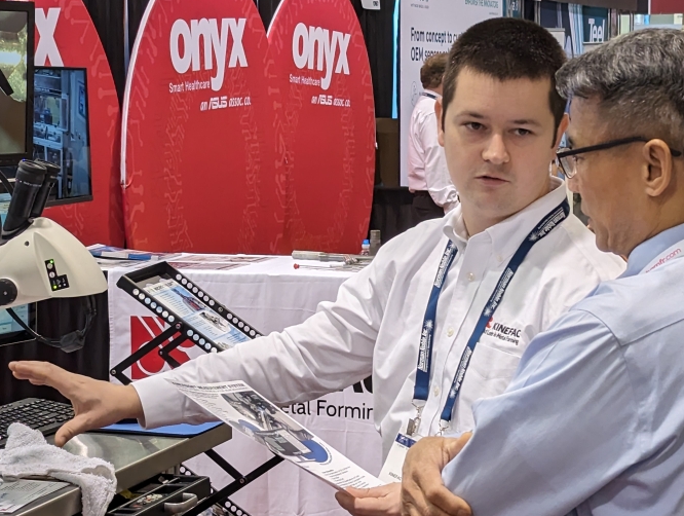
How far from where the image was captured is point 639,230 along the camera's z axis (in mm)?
1267

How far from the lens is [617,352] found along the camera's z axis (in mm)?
1152

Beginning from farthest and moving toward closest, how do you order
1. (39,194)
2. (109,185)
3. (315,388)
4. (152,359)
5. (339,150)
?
1. (339,150)
2. (109,185)
3. (152,359)
4. (315,388)
5. (39,194)

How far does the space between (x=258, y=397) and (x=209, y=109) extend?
10.0 feet

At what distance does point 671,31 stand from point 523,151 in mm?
463

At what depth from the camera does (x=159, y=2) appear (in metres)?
4.39

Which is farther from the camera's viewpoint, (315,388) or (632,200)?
(315,388)

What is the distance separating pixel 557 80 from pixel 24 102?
4.94 feet

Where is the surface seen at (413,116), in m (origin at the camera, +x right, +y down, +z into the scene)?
(0.41, -0.81, 6.58)

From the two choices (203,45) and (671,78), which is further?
(203,45)

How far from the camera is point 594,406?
1160mm

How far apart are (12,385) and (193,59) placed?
5.16 ft

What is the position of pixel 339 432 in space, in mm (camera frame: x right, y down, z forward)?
(-8, 512, 3399)

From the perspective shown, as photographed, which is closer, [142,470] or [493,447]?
[493,447]

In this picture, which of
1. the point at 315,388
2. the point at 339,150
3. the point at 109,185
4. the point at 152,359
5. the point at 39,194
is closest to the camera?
the point at 39,194

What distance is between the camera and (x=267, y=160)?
5236 mm

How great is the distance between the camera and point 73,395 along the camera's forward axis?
2.00 metres

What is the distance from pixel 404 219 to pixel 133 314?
3.27 meters

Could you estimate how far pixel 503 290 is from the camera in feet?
5.60

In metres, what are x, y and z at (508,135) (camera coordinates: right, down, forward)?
(0.26, -0.19, 1.77)

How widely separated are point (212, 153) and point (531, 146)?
10.1 ft

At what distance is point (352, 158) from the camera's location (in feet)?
20.1

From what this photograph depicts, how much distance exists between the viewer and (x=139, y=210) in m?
4.31
